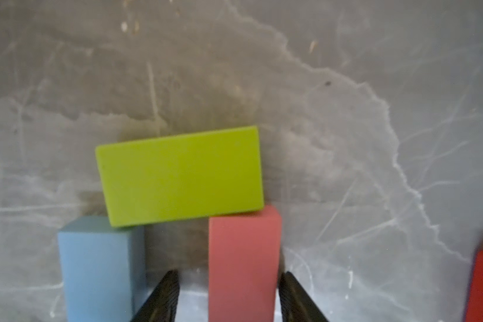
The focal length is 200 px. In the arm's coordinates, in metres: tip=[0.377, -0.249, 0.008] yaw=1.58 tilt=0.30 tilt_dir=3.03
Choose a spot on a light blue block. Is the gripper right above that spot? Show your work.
Light blue block: at (98, 275)
Spot straight below the gripper: (226, 282)
Gap right in the image: about -0.053 m
Gap up in the image: about 0.012 m
Image right, in the arm's axes = (cos(yaw), sin(yaw)) = (cos(1.58), sin(1.58)) = (-0.009, 1.000)
Image up, in the arm's axes = (-sin(yaw), cos(yaw)) = (-1.000, -0.009)
Move = gap right * image right + gap up * image up = -0.053 * (-0.009, 1.000) + 0.012 * (-1.000, -0.009) = (-0.012, -0.053) m
Goal = tip + move = (0.377, -0.249) + (-0.012, -0.053) = (0.365, -0.302) m
Length of the move = sqrt((-0.012)^2 + (-0.053)^2) = 0.054 m
Lined up (within 0.02 m)? 0.054 >= 0.02, so no
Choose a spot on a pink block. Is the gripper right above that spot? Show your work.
Pink block: at (243, 269)
Spot straight below the gripper: (226, 282)
Gap right in the image: about 0.006 m
Gap up in the image: about 0.015 m
Image right, in the arm's axes = (cos(yaw), sin(yaw)) = (cos(1.58), sin(1.58)) = (-0.009, 1.000)
Image up, in the arm's axes = (-sin(yaw), cos(yaw)) = (-1.000, -0.009)
Move = gap right * image right + gap up * image up = 0.006 * (-0.009, 1.000) + 0.015 * (-1.000, -0.009) = (-0.015, 0.006) m
Goal = tip + move = (0.377, -0.249) + (-0.015, 0.006) = (0.362, -0.243) m
Length of the move = sqrt((-0.015)^2 + 0.006^2) = 0.016 m
Lined up (within 0.02 m)? 0.016 < 0.02, so yes
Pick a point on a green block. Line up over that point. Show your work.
Green block: at (180, 175)
Spot straight below the gripper: (226, 282)
Gap right in the image: about -0.018 m
Gap up in the image: about 0.051 m
Image right, in the arm's axes = (cos(yaw), sin(yaw)) = (cos(1.58), sin(1.58)) = (-0.009, 1.000)
Image up, in the arm's axes = (-sin(yaw), cos(yaw)) = (-1.000, -0.009)
Move = gap right * image right + gap up * image up = -0.018 * (-0.009, 1.000) + 0.051 * (-1.000, -0.009) = (-0.051, -0.018) m
Goal = tip + move = (0.377, -0.249) + (-0.051, -0.018) = (0.326, -0.267) m
Length of the move = sqrt((-0.051)^2 + (-0.018)^2) = 0.054 m
Already lined up (within 0.02 m)? 0.054 >= 0.02, so no
